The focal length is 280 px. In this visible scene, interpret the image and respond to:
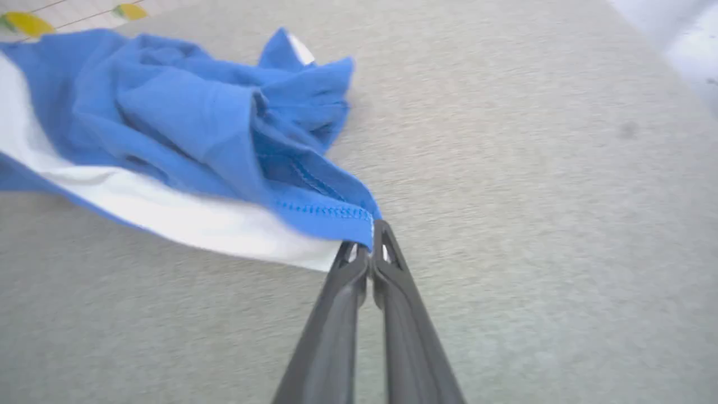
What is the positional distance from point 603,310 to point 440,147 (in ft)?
0.398

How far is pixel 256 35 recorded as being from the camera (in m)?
0.250

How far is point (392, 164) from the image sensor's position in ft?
0.580

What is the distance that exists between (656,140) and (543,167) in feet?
0.249

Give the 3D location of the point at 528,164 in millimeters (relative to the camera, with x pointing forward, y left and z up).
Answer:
(169, -104, 22)

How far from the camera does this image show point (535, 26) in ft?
0.744

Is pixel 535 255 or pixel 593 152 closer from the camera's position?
pixel 535 255

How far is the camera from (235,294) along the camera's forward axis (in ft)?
0.504

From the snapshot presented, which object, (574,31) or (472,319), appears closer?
(472,319)

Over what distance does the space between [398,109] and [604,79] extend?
15.3cm

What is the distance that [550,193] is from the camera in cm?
16.0

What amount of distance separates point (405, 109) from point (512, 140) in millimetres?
73

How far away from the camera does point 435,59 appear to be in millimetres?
215

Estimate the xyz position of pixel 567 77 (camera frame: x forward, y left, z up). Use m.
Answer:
(0.199, -0.152, 0.090)

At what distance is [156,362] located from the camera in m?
0.144

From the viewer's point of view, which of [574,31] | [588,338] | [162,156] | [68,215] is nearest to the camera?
[588,338]

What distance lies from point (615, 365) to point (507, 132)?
136 mm

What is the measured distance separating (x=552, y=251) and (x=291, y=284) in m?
0.142

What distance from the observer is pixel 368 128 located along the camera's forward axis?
190mm

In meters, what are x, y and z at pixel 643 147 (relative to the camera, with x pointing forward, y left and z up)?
(0.165, -0.176, 0.033)

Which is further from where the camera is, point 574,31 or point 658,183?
point 574,31

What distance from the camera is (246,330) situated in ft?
0.481

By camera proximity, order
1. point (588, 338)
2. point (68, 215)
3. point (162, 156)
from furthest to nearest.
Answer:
point (68, 215) → point (162, 156) → point (588, 338)
